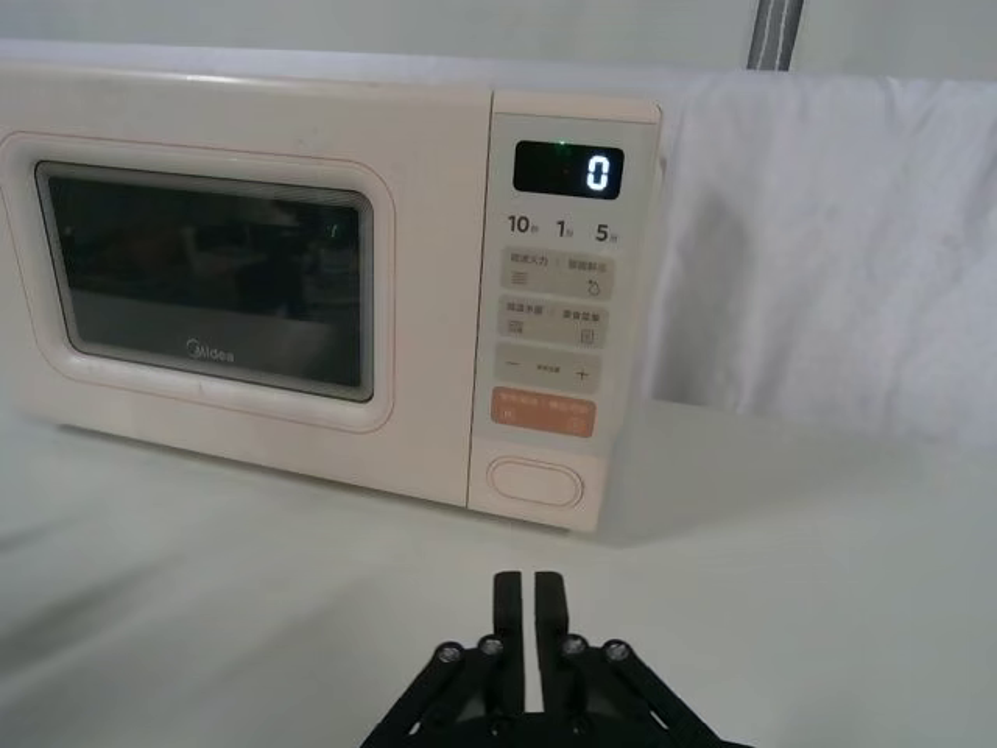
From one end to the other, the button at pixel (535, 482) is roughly 5.7 cm.
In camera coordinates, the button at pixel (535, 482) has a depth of 36.6 cm.
